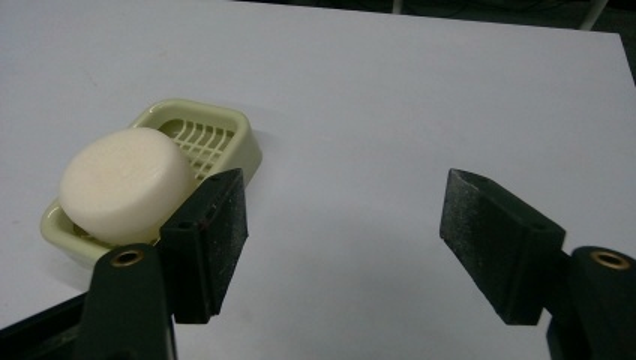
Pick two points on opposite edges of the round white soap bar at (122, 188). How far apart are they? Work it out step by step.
Real size ≈ 6.2 cm
Edge pixels: (89, 232), (163, 135)
Apparent size = sqrt((163 - 89)^2 + (232 - 135)^2) = 122 px
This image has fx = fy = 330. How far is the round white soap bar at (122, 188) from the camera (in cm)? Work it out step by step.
Depth = focal length * real size / apparent size = 330 * 6.2 / 122 = 16.8 cm
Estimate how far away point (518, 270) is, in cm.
7.0
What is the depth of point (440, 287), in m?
0.17
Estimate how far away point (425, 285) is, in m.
0.17
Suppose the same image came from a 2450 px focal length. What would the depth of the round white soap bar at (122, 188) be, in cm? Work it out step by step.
Depth = focal length * real size / apparent size = 2450 * 6.2 / 122 = 124.5 cm
